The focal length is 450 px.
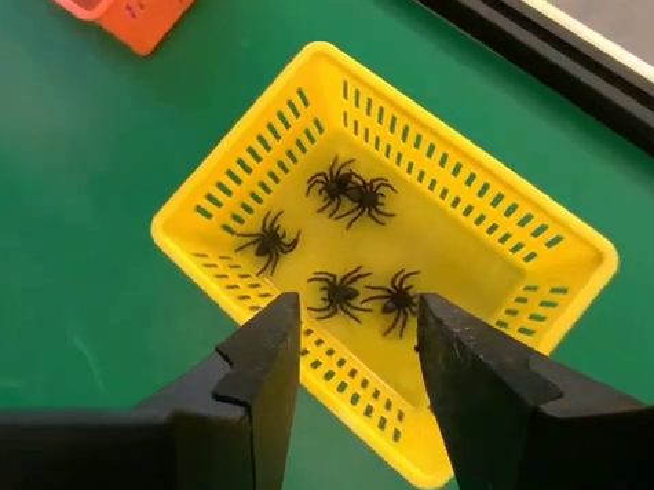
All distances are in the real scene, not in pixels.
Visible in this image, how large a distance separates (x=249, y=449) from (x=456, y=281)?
176 millimetres

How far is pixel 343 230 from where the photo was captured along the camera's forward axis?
231 millimetres

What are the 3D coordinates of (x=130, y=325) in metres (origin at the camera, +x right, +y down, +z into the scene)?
(-0.106, 0.043, 0.243)

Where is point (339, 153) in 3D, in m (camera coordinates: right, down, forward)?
(0.007, -0.049, 0.239)

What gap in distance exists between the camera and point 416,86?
246 mm

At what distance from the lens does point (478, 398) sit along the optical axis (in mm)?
75

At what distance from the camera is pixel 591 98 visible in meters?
0.224

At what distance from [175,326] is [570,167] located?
22.0cm

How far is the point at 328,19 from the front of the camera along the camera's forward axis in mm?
261

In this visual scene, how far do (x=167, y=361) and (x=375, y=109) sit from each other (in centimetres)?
16.5

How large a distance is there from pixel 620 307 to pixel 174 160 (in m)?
0.244

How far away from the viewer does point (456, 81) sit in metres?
0.243

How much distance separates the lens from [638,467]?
42mm

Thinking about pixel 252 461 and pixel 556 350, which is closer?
pixel 252 461

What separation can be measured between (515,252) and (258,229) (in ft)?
0.420

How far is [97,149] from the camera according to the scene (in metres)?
0.266

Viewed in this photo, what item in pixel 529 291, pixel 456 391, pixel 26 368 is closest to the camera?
pixel 456 391

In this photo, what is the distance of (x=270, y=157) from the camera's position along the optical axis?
21.7 cm

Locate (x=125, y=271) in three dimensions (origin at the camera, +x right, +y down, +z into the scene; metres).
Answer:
(-0.111, 0.015, 0.249)

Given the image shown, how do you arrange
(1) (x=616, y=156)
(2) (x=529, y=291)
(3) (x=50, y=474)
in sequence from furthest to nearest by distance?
(1) (x=616, y=156), (2) (x=529, y=291), (3) (x=50, y=474)

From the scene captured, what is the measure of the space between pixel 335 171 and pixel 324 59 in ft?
0.195

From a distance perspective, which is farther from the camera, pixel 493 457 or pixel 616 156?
pixel 616 156
